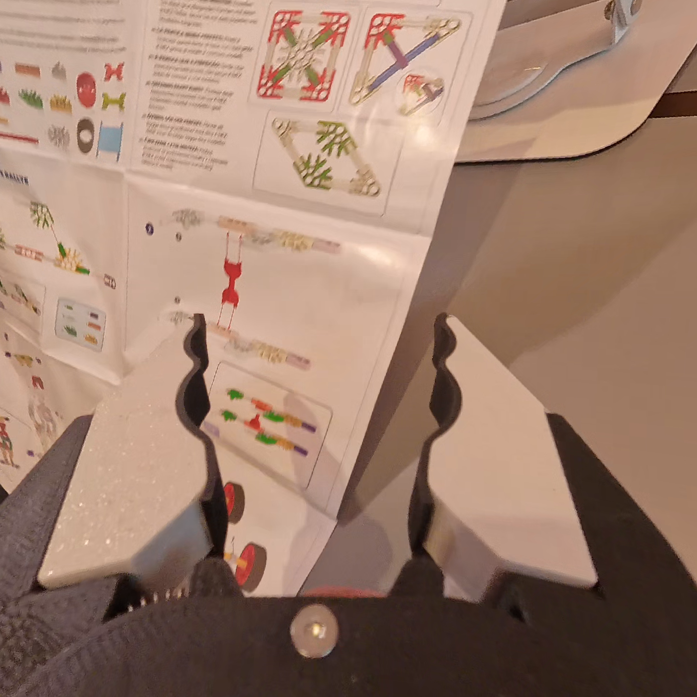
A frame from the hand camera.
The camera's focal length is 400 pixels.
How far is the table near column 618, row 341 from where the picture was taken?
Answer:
0.181 m.
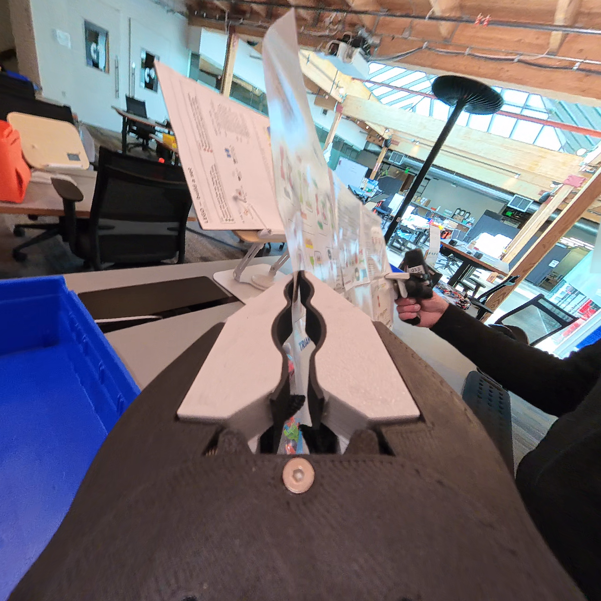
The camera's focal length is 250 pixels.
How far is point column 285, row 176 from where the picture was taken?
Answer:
0.120 m.
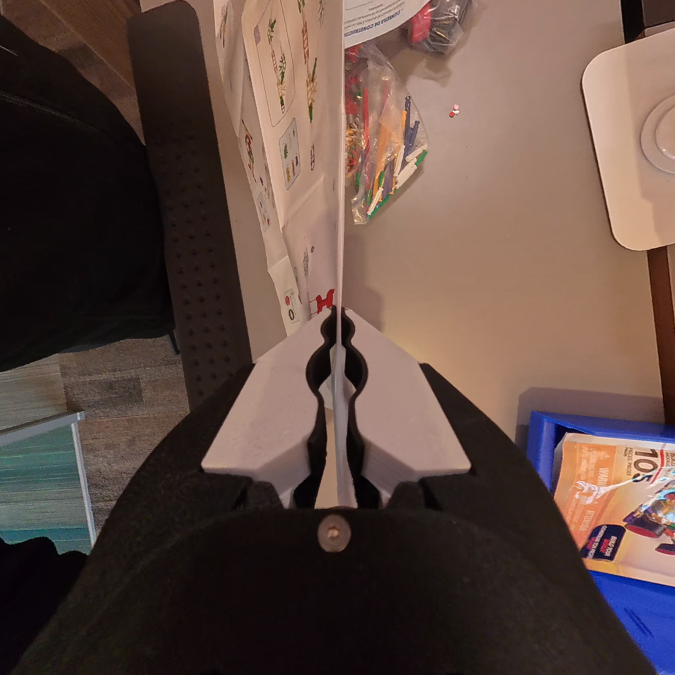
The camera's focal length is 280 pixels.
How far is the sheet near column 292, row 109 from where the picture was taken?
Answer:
0.170 m.
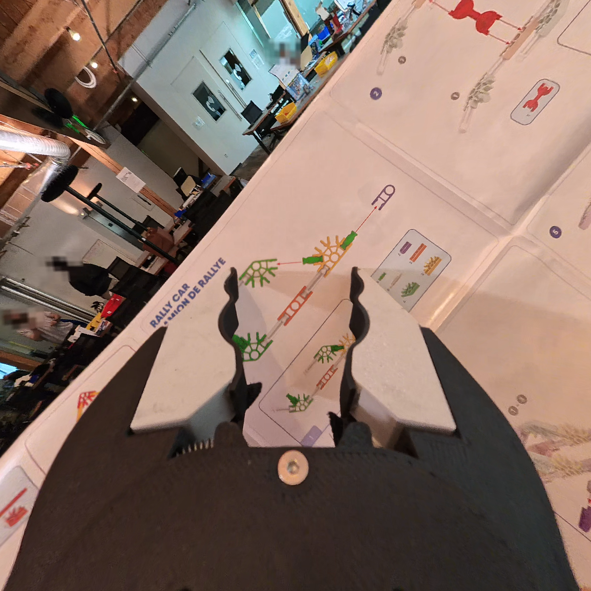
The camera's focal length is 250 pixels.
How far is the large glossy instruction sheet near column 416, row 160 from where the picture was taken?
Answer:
0.148 m.
